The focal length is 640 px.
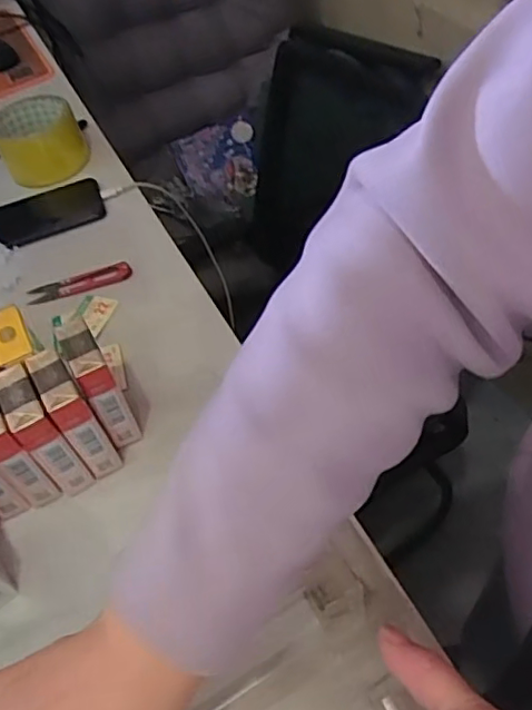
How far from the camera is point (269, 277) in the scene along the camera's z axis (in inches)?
45.51

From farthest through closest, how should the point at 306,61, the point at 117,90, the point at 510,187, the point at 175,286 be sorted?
the point at 117,90 → the point at 306,61 → the point at 175,286 → the point at 510,187

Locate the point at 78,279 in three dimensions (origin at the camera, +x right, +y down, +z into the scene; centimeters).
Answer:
(-17.1, -6.8, 59.1)

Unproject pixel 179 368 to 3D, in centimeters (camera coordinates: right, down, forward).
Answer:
(-6.9, 1.1, 51.2)

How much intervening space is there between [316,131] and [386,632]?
0.945 m

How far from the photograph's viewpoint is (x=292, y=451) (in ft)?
0.846

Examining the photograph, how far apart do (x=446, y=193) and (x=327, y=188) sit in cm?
94.2

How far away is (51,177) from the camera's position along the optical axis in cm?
69.8

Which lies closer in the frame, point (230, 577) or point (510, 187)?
point (510, 187)

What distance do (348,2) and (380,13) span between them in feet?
0.326

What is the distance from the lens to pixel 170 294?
0.576m

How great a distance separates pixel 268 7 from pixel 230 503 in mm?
1265

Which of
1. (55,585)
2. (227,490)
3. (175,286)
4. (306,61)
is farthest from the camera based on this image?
(306,61)

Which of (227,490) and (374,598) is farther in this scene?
(374,598)

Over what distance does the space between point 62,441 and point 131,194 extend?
13.11 inches

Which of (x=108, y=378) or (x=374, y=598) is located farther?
(x=108, y=378)

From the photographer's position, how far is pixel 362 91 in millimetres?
1089

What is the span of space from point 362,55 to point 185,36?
34.6 centimetres

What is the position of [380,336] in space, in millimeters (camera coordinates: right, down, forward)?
(45, -7, 249)

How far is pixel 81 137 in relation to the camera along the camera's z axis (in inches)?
27.97

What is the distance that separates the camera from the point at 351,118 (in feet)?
3.617

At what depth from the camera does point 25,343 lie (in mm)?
429

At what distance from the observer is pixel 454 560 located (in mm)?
1148
